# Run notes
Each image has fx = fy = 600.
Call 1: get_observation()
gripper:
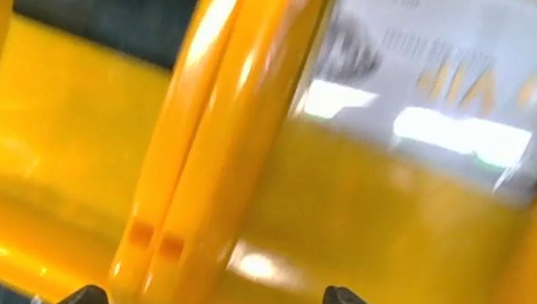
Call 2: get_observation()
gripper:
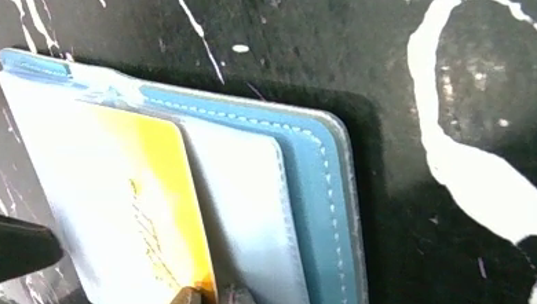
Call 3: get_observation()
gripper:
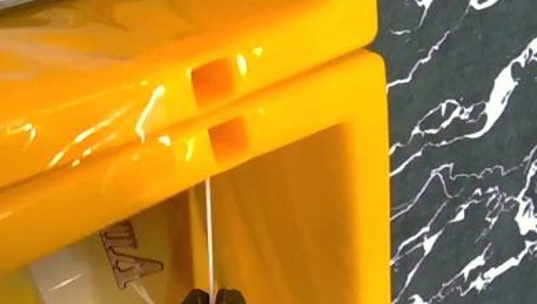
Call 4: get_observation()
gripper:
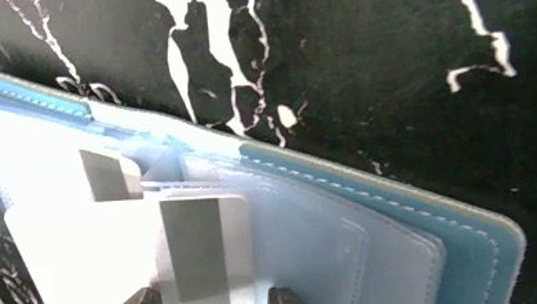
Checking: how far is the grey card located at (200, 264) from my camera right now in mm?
142 mm.
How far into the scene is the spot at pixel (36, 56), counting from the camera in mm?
156 mm.
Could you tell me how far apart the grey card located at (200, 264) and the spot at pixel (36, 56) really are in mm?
70 mm.
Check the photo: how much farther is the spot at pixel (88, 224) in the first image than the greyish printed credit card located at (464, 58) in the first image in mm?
36 mm.
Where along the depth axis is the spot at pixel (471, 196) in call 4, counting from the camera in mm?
106 mm.
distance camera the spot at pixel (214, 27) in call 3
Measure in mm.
102 mm.
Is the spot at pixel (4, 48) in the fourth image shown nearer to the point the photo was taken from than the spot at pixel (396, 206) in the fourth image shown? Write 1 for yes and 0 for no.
0
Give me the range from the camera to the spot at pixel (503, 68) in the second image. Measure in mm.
77 mm.
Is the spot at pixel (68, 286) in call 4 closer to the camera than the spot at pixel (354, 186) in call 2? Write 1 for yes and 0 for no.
0
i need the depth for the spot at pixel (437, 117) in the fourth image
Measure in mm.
102 mm.
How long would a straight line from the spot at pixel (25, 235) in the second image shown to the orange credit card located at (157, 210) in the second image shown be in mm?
88 mm.
